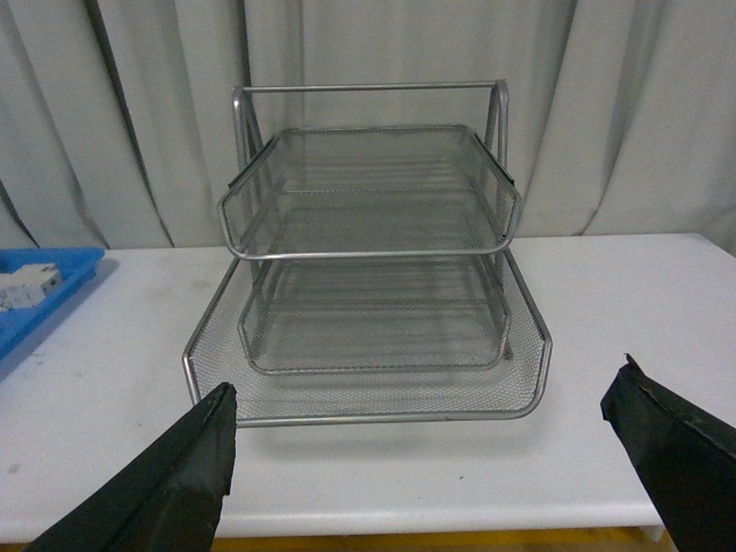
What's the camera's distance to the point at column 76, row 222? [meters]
0.719 m.
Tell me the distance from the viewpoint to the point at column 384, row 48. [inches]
About 22.5 in.
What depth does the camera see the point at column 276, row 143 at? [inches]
It's roughly 23.3 in from the lens.
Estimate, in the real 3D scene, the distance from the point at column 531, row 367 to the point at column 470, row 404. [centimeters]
It's about 5.1 cm.
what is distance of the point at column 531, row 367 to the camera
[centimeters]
Looks like 32.5 cm.
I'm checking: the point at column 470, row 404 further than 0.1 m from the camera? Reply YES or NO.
YES.
